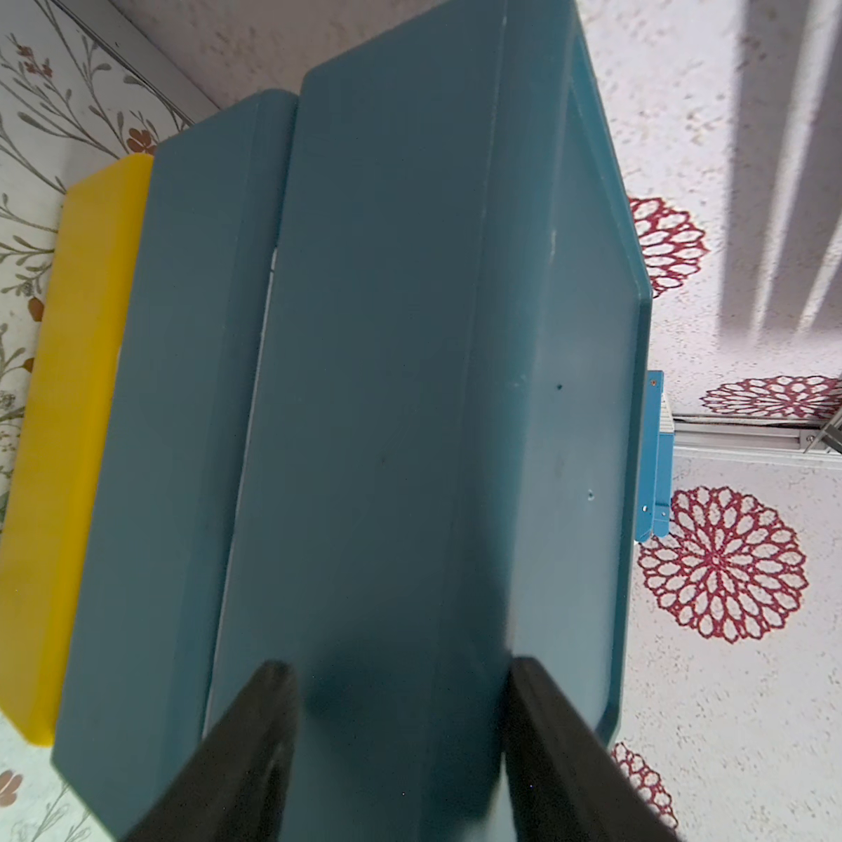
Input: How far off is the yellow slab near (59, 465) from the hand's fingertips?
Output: approximately 14.9 centimeters
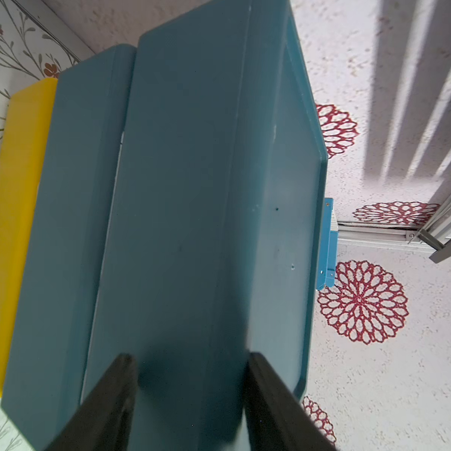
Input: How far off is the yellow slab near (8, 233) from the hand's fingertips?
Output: approximately 14.9 centimeters
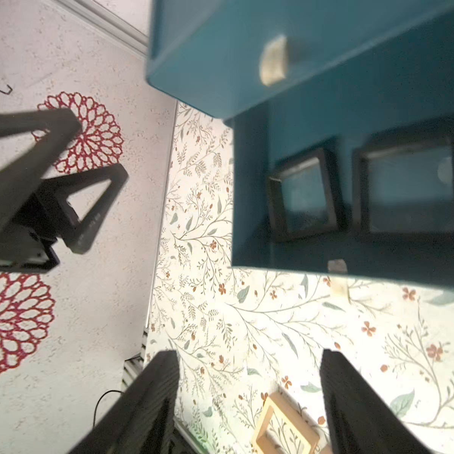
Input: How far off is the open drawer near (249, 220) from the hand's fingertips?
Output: approximately 16.9 centimeters
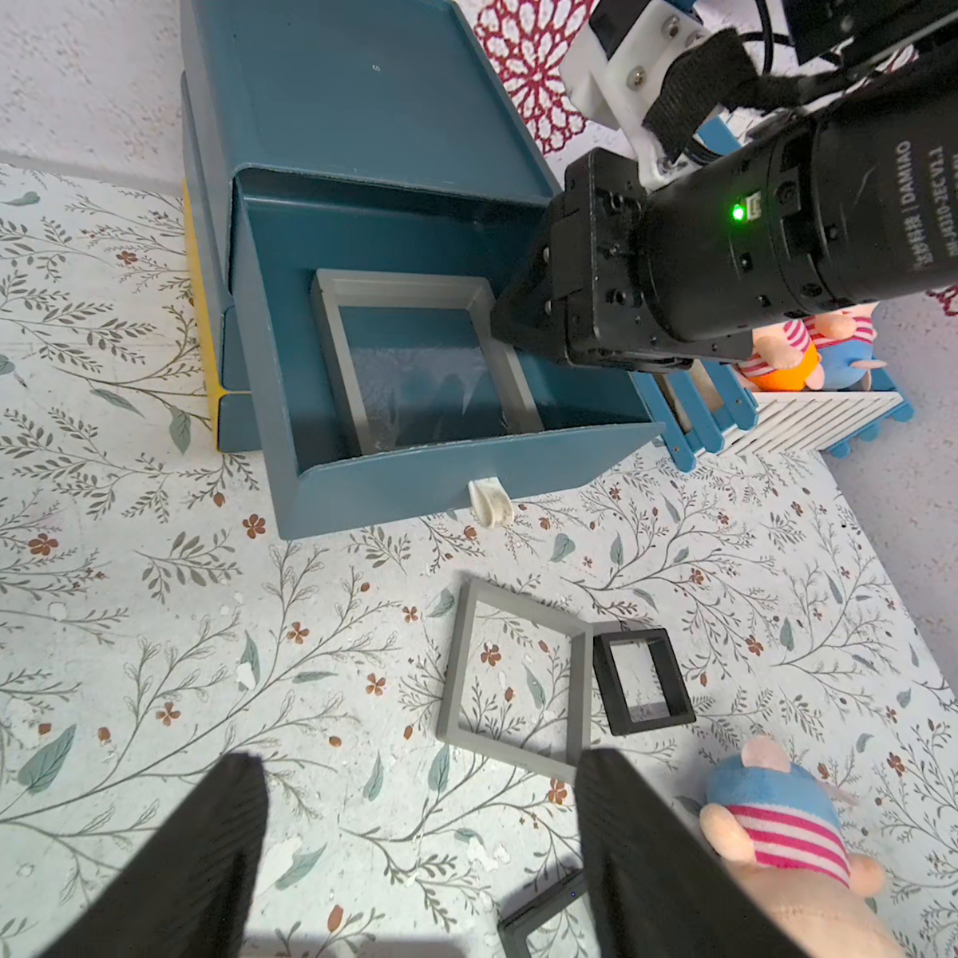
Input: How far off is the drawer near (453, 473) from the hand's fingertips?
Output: approximately 14.1 centimeters
